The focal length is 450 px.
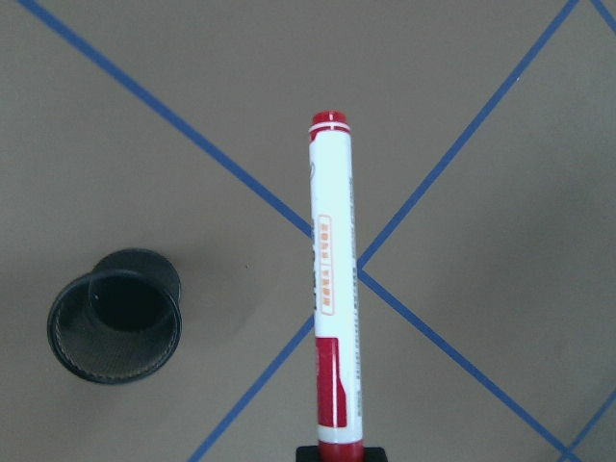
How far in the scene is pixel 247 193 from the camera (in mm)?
424

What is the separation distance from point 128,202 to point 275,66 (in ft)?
0.606

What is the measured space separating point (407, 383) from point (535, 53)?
380 millimetres

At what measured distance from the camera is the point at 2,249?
388 mm

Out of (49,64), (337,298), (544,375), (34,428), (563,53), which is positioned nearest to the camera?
(337,298)

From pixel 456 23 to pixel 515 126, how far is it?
0.411 ft

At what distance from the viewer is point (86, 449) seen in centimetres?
41.9

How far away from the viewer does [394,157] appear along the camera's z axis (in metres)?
0.455

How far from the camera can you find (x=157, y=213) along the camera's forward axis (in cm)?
41.0

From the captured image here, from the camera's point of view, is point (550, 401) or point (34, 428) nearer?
point (34, 428)

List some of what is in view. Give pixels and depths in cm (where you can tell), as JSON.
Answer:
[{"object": "red marker", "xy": [334, 279], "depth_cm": 14.0}, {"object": "black mesh cup", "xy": [116, 319]}]

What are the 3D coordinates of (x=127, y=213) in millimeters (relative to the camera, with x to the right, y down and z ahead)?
(-164, -18, 405)

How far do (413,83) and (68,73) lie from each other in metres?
0.320

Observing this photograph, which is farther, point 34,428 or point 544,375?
point 544,375

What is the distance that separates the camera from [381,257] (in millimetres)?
463

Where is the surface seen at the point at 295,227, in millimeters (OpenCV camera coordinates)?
(-12, -5, 437)

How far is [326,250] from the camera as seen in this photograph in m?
0.142

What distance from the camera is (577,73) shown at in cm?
48.8
